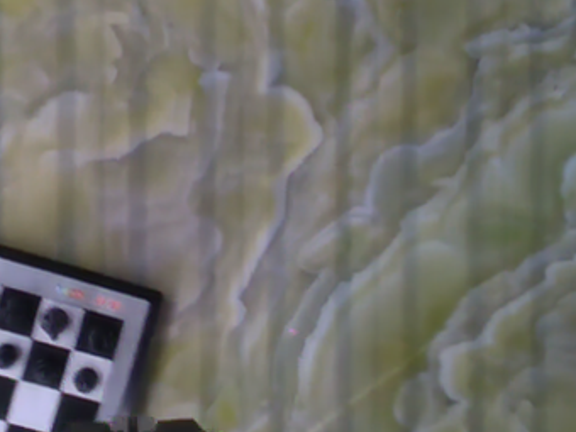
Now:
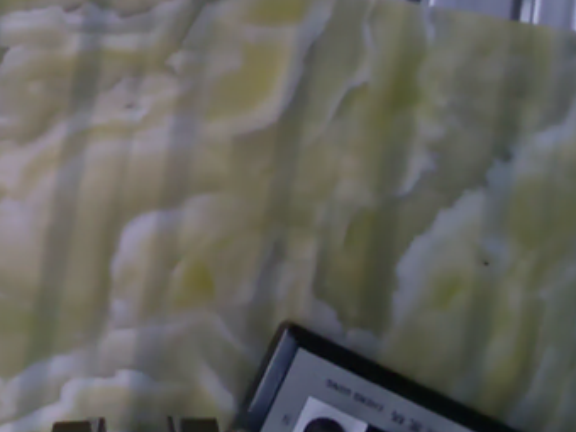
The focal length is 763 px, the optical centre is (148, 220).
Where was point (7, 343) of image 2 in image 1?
out of view
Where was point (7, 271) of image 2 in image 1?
out of view
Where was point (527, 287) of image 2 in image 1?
out of view
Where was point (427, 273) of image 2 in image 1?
out of view
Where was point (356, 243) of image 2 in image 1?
out of view
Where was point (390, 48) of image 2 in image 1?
out of view
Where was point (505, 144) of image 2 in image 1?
out of view
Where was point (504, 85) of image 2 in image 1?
out of view
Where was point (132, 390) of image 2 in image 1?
out of view
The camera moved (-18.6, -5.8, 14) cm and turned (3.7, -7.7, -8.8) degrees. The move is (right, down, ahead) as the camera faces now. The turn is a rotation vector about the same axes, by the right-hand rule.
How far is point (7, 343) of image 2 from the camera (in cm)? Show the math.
Same point in image 1: out of view, so can't triangulate
Depth: about 28.5 cm
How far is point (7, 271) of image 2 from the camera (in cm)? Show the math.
Same point in image 1: out of view, so can't triangulate
Depth: about 28.6 cm
